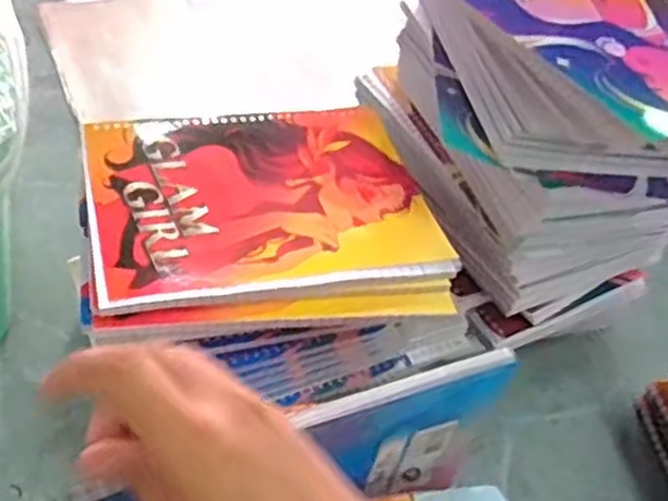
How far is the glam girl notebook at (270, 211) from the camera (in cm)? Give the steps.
Edges: (90, 279), (457, 255)
True size ≈ 21.9 cm
Size in pixels = √((457 − 90)² + (279 − 255)²) = 368 px
Focal length ≈ 810 px
Depth = focal length × true size / size in pixels = 810 × 21.9 / 368 = 48.2 cm
